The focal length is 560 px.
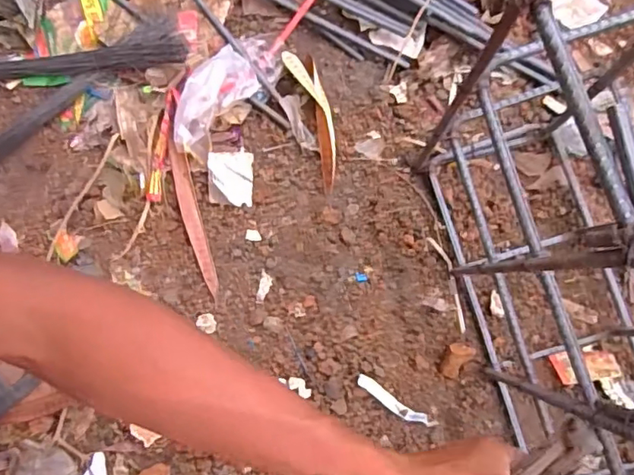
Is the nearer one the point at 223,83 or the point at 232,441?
the point at 232,441

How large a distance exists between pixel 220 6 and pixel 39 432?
522 millimetres

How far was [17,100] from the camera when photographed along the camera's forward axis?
2.004ft

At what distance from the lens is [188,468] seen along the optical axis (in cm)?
56.2

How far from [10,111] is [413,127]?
462 mm

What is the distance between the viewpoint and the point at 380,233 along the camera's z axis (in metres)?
0.651

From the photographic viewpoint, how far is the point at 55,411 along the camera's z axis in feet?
1.769

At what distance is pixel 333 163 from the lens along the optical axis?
0.650m

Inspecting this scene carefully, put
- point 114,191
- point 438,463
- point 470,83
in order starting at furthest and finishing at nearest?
point 114,191 → point 470,83 → point 438,463

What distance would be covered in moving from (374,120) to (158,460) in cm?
45.2

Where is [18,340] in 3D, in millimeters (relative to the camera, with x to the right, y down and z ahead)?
(-161, 56, 287)

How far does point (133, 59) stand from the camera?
61.5cm

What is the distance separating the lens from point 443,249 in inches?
26.35

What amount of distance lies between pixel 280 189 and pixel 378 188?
11.7cm

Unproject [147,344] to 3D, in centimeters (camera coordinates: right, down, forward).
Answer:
(-9.8, 6.2, 31.2)

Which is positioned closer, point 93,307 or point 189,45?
point 93,307

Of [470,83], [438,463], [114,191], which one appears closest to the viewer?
[438,463]

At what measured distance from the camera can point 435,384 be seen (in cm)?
62.2

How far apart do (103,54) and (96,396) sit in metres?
0.435

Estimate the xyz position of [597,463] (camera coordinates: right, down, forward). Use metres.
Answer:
(0.296, 0.242, 0.618)

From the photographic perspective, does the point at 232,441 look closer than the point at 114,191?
Yes

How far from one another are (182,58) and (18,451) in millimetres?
445

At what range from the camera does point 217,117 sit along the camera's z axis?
0.646 m
